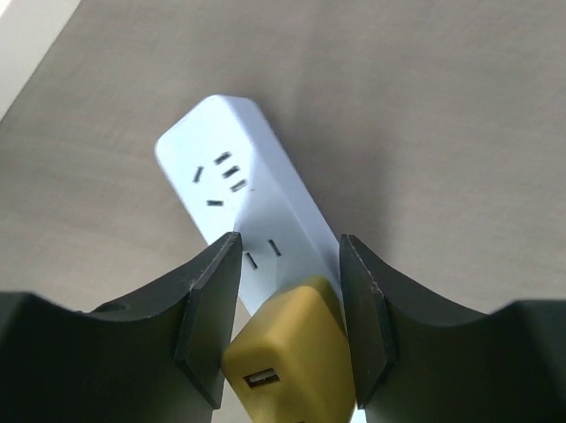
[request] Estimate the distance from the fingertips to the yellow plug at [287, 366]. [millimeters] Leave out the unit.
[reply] 63
